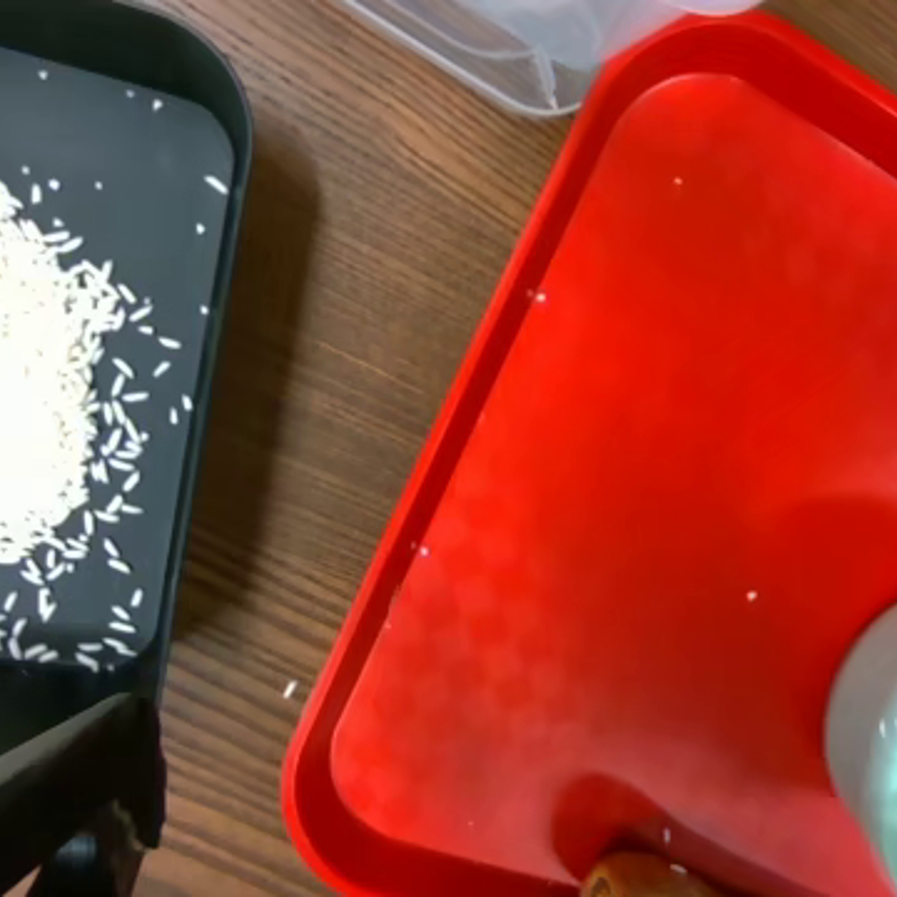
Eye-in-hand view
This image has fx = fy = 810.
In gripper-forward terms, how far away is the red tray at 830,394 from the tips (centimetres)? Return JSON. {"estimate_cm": 18.4}
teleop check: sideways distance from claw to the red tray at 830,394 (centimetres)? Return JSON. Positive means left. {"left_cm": -9.5}
